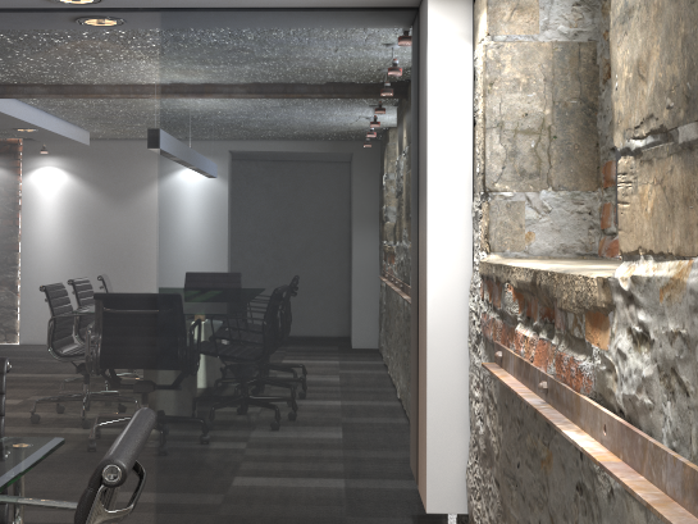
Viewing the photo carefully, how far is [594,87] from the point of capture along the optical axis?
361 centimetres

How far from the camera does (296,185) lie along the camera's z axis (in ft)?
14.2

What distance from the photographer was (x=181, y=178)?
431 cm

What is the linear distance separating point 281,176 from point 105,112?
0.73m

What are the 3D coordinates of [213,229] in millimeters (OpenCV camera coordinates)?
(-519, -122, 4315)

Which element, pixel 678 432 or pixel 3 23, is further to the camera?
pixel 3 23

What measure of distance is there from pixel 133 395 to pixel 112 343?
21cm

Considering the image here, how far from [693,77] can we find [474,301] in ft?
7.65

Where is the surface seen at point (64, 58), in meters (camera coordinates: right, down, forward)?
(-1.10, -0.79, 4.32)

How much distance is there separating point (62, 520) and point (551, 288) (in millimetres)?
2627

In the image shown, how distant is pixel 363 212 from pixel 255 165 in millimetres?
446

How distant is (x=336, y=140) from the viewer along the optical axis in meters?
4.31

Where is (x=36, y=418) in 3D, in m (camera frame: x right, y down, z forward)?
(-1.20, 0.60, 4.35)

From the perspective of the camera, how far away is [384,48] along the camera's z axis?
431cm

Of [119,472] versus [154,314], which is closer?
[119,472]

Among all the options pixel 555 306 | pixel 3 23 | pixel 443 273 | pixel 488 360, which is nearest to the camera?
pixel 555 306

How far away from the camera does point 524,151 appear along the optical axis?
362 centimetres

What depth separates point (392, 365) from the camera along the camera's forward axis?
171 inches

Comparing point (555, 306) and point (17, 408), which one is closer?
point (555, 306)

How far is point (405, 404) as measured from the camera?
434cm

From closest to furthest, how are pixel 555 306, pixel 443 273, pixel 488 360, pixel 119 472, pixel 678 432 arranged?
pixel 119 472, pixel 678 432, pixel 555 306, pixel 488 360, pixel 443 273

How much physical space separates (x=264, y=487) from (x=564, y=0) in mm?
2088

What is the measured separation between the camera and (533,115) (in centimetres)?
361
